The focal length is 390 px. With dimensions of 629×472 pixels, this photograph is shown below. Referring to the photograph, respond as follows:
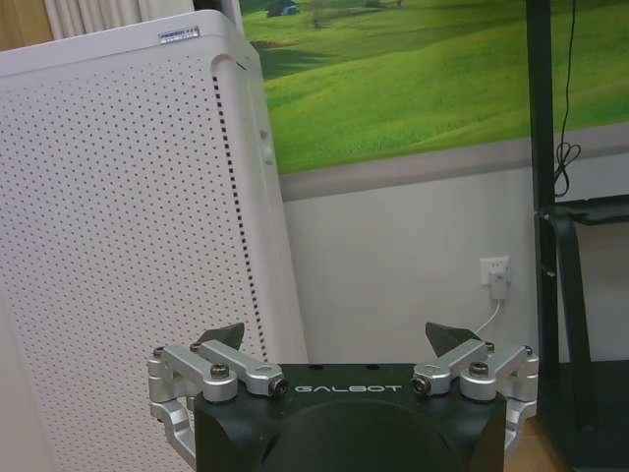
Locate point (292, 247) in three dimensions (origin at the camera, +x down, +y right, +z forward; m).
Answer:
(0.017, -0.076, 1.247)

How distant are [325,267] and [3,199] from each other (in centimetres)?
83.2

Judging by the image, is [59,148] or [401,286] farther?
[401,286]

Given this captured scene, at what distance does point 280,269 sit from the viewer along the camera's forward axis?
841 millimetres

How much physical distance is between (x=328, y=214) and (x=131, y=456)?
800mm

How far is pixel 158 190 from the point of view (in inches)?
27.32

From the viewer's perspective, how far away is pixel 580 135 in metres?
1.076

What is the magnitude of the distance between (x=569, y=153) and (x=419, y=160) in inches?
16.45

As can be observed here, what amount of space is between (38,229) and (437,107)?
1.022 m

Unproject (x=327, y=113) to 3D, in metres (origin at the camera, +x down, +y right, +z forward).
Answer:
(-0.381, 0.034, 1.149)

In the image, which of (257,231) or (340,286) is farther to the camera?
(340,286)

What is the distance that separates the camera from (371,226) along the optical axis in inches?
47.46

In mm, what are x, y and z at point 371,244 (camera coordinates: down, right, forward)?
(8, 172, 1218)

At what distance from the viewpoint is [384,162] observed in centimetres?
115.9

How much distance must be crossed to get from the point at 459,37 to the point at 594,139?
471 mm

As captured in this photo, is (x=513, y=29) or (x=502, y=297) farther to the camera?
(x=502, y=297)

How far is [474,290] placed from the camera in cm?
120.9

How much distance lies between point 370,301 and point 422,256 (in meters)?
0.221

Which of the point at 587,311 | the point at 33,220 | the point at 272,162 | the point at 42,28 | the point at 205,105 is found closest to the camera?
the point at 205,105

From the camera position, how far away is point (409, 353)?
1.281 meters

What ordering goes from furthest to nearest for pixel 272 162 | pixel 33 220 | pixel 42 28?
pixel 42 28, pixel 272 162, pixel 33 220

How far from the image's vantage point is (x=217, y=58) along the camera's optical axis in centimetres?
64.2

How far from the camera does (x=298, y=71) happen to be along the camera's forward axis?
3.718 ft
